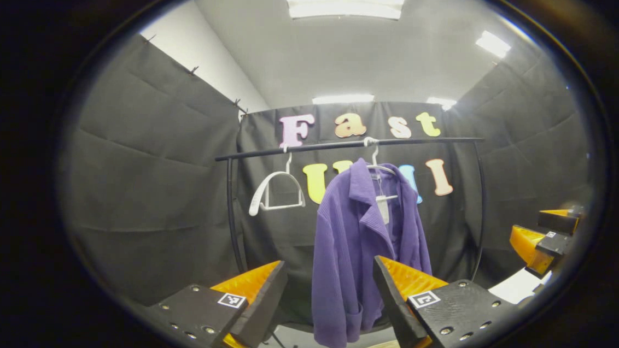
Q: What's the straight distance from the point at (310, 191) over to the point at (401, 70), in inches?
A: Close to 96.1 in.
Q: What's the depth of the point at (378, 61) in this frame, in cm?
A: Approximately 185.5 cm.
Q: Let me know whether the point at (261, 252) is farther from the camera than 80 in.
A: No
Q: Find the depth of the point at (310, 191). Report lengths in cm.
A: 115.6 cm or so.
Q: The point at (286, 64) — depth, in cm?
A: Roughly 210.4 cm from the viewpoint.
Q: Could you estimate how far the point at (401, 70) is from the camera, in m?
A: Maybe 1.920 m.
